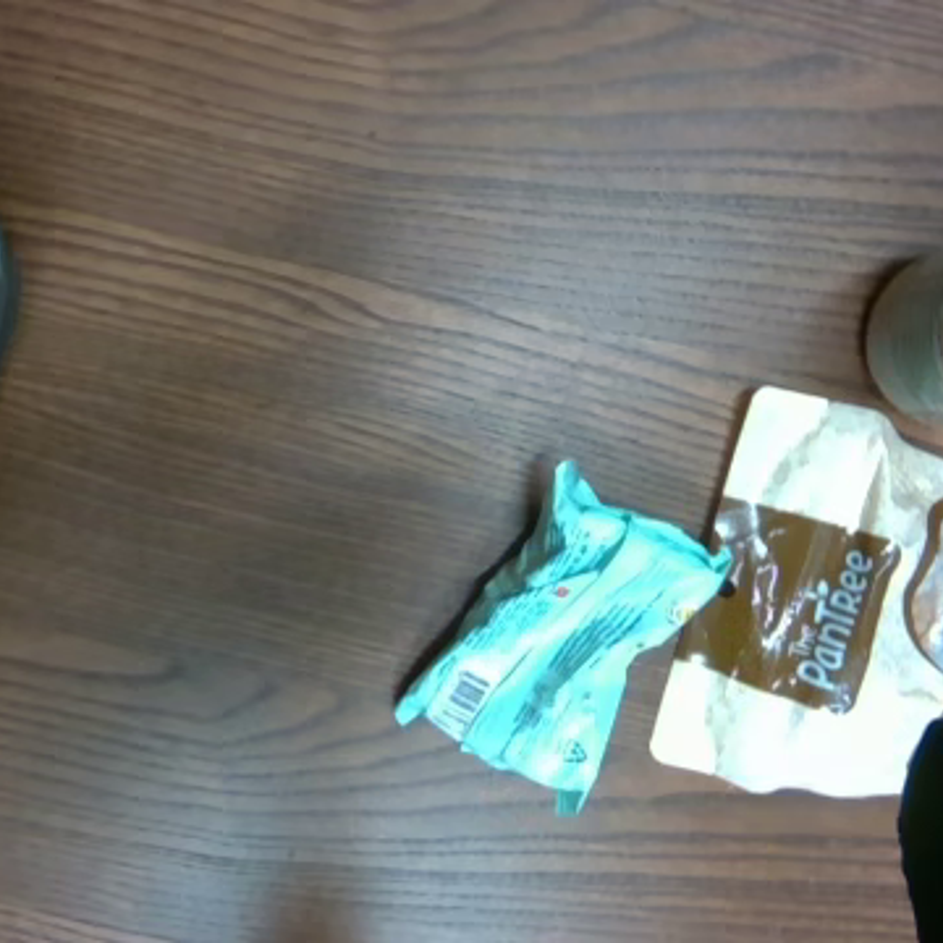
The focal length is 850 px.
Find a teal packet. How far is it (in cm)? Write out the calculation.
Location: (609, 580)
Opposite edges: (485, 761), (641, 516)
Apparent span = sqrt((641 - 485)^2 + (761 - 516)^2) = 290 px
True span: about 11.2 cm
Distance from the camera = focal length * true span / apparent span = 850 * 11.2 / 290 = 32.8 cm
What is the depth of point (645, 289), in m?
0.326
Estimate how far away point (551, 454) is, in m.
0.333
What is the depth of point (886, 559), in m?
0.326
